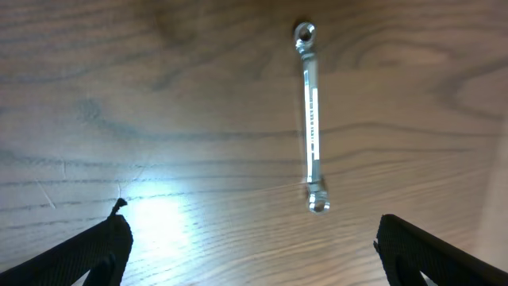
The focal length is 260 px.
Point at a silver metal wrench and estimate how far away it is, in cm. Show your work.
Position in the image: (318, 202)
Endpoints: (303, 22), (319, 212)
Apparent span = sqrt((319 - 303)**2 + (212 - 22)**2) = 191 px
Actual span ~ 16.3 cm
Distance from the camera = focal length * actual span / apparent span = 260 * 16.3 / 191 = 22.2 cm
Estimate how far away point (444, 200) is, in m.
0.290
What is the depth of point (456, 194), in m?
0.292
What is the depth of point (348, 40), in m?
0.210
